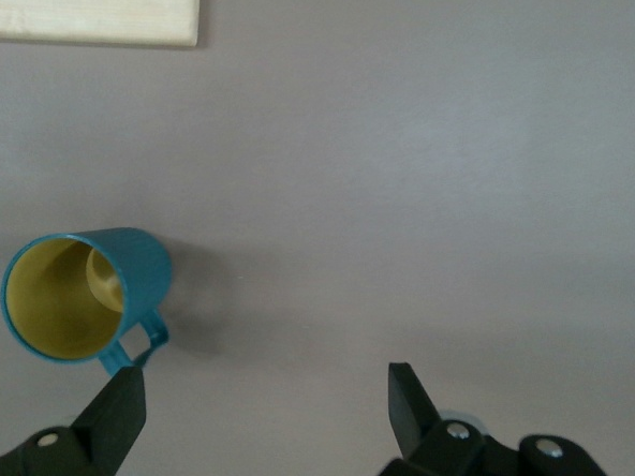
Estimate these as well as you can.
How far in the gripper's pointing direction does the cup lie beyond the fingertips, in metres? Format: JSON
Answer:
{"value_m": 0.165}
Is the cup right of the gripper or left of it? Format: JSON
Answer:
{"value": "left"}
